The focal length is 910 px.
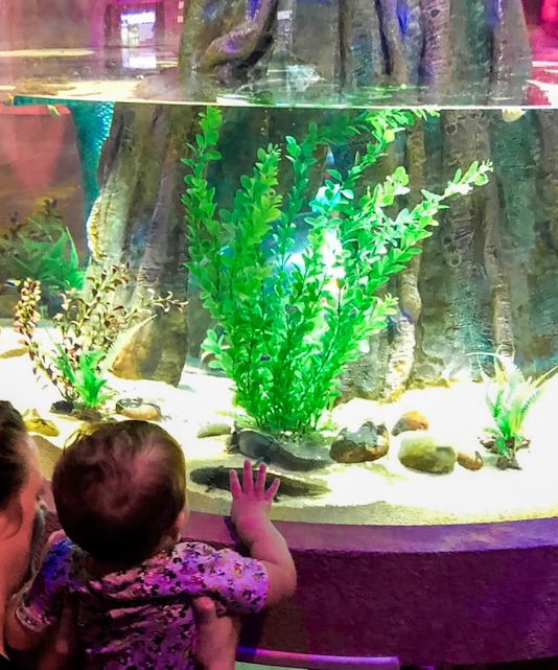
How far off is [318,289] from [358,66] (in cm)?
71

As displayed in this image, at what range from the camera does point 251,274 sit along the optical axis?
2099 mm

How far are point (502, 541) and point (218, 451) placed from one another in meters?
0.72

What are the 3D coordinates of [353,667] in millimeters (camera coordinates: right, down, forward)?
(149, 660, 1779)

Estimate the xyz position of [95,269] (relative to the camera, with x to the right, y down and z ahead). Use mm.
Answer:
(-500, -179, 2471)

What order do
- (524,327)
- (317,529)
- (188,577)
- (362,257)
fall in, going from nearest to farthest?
(188,577), (317,529), (362,257), (524,327)

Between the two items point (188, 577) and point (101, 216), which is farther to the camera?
point (101, 216)

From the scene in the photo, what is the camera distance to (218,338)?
7.65ft

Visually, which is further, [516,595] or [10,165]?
[10,165]

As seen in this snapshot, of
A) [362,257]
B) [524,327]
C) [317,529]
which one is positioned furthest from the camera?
[524,327]

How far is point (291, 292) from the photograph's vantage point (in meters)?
2.16

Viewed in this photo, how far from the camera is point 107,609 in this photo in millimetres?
1503

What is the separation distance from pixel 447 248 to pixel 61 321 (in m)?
1.07

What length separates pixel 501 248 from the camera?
2.60m

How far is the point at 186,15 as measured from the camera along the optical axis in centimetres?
264

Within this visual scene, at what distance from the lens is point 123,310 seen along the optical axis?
2.41m

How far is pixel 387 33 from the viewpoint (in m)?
2.48

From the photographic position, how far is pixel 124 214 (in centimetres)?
266

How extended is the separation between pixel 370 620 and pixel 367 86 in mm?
1391

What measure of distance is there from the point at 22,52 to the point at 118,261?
671 millimetres

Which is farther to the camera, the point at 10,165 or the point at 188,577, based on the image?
the point at 10,165

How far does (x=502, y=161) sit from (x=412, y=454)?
92 centimetres

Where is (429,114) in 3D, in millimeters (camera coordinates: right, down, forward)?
(381, -557, 2395)
